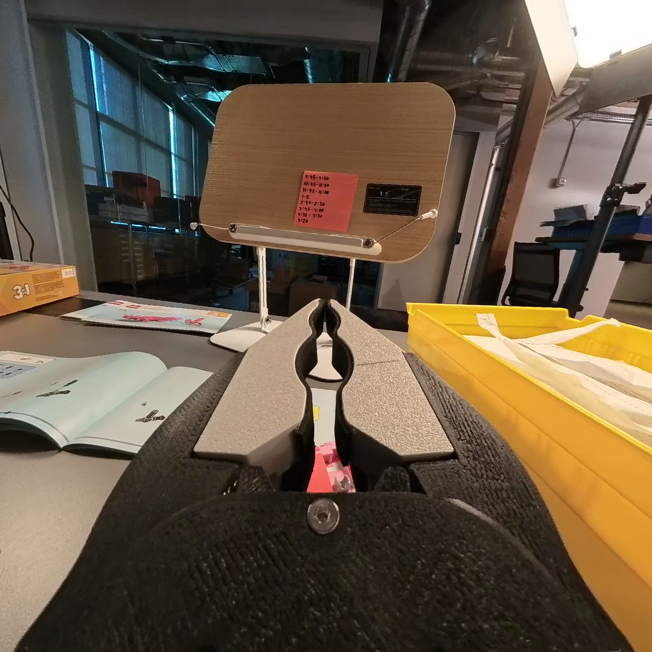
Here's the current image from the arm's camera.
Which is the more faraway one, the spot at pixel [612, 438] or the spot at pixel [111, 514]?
spot at pixel [612, 438]

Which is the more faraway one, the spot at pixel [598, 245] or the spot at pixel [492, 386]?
spot at pixel [598, 245]

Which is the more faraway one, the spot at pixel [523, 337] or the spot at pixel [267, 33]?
spot at pixel [267, 33]

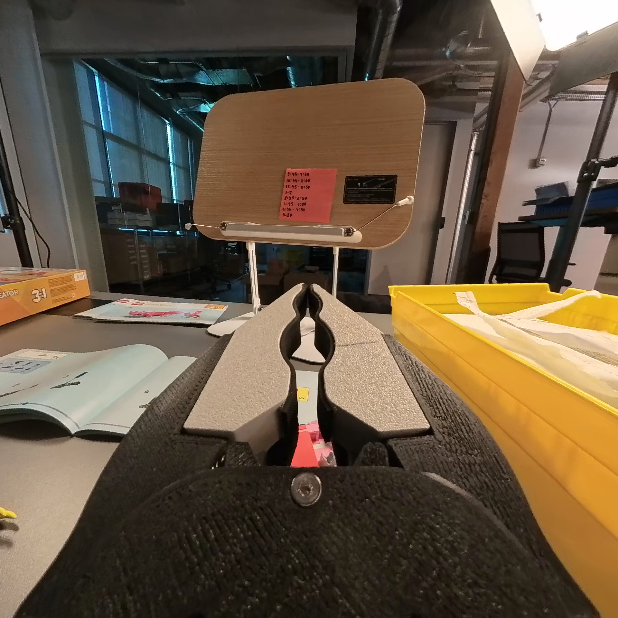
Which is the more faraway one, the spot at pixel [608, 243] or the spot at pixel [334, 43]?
spot at pixel [608, 243]

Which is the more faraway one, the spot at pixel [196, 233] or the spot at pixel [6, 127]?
spot at pixel [196, 233]

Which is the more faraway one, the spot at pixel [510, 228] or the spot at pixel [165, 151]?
spot at pixel [165, 151]

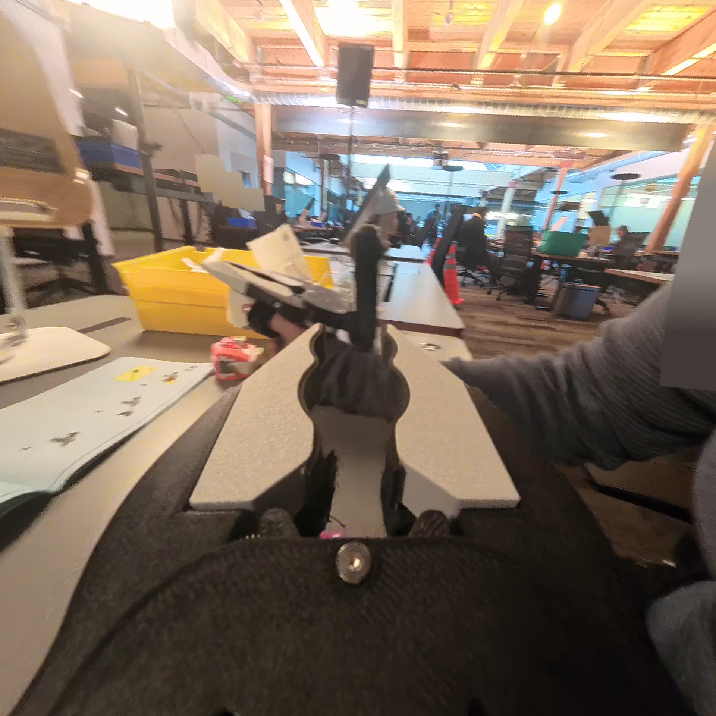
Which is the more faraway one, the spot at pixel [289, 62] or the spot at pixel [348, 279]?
spot at pixel [289, 62]

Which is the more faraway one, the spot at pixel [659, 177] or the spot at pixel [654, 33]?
spot at pixel [659, 177]

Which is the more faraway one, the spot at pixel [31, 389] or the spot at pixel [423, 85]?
spot at pixel [423, 85]

